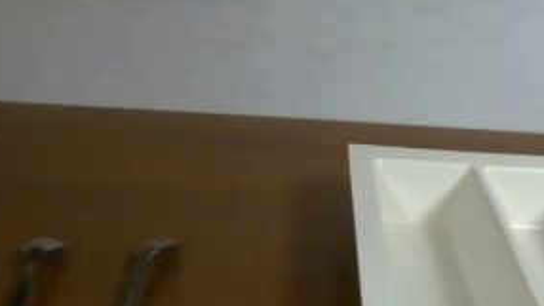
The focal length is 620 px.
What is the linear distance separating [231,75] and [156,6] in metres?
0.09

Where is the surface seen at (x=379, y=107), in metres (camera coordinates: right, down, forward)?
(0.109, -0.045, 0.624)

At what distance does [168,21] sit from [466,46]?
286 millimetres

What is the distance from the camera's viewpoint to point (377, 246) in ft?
1.14

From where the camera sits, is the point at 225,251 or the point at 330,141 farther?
the point at 330,141

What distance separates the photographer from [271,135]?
591 millimetres

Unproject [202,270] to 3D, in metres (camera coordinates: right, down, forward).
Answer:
(-0.045, 0.077, 0.403)

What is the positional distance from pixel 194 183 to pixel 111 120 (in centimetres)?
14.8

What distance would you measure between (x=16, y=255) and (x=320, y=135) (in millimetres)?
294

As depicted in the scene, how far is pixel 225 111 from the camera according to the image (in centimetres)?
63.5

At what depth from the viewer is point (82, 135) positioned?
57.6 cm

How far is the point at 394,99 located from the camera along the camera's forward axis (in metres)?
0.62

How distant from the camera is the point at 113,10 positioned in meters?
0.60

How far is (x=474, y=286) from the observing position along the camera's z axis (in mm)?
391

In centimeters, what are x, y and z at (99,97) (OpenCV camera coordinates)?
(-17.0, -5.4, 63.3)

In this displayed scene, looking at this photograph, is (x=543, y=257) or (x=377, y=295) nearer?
(x=377, y=295)

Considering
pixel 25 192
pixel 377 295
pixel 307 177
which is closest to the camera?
pixel 377 295

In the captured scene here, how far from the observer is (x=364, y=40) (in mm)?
598

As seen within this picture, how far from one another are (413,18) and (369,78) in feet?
0.23

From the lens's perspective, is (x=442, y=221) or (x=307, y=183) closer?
(x=442, y=221)

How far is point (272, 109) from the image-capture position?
2.069 feet

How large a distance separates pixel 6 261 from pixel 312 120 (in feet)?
1.06

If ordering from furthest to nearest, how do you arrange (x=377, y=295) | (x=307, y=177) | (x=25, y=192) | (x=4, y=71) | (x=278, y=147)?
1. (x=4, y=71)
2. (x=278, y=147)
3. (x=307, y=177)
4. (x=25, y=192)
5. (x=377, y=295)
